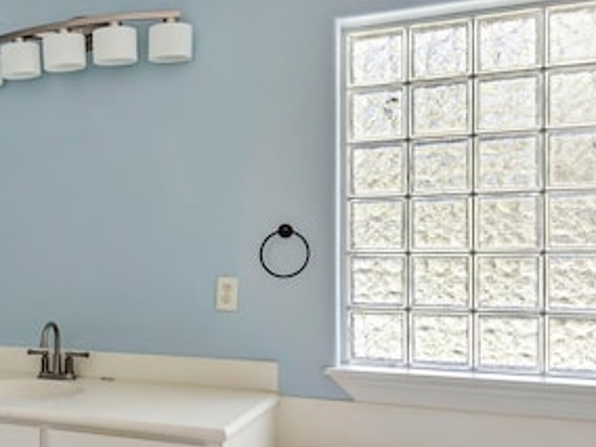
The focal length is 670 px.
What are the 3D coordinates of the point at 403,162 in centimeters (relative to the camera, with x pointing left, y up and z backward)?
(-33, 20, -225)

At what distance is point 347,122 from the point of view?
2286 mm

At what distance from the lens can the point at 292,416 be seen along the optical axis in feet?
7.19

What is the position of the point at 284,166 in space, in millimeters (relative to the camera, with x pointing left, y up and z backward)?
(56, 188, -2242)

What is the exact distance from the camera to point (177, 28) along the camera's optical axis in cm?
224

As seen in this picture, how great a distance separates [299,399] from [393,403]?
29 centimetres

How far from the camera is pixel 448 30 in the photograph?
7.35 feet

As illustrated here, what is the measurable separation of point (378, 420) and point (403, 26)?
126 centimetres

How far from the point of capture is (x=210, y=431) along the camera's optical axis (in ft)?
5.63

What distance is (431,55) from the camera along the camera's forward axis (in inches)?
88.6

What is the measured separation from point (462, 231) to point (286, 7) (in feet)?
3.04

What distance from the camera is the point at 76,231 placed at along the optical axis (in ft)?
7.93

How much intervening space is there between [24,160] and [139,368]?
3.05 feet

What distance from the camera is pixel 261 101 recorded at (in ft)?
7.42

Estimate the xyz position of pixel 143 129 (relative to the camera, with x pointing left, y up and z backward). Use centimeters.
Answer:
(56, 34, -236)

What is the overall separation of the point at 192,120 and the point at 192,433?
1.09 m

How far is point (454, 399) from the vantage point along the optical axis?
2.09m

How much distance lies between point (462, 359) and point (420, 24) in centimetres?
107
